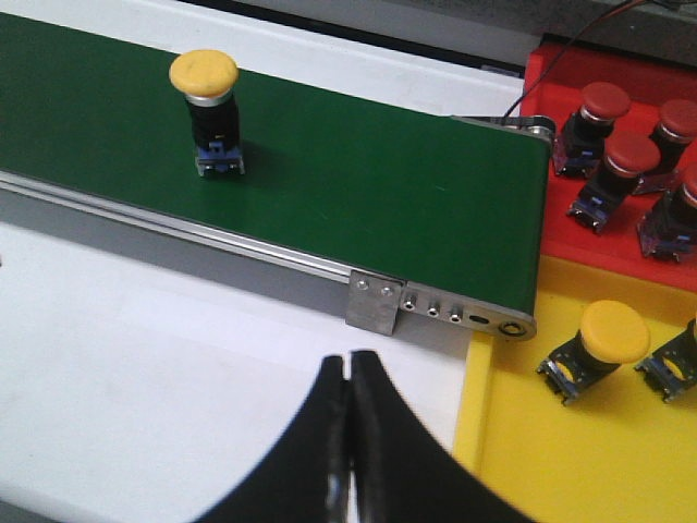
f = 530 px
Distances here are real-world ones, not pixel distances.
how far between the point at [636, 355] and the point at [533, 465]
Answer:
Approximately 9.4 cm.
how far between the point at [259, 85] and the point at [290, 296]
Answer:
Approximately 16.3 cm.
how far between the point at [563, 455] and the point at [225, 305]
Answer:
Approximately 24.2 cm.
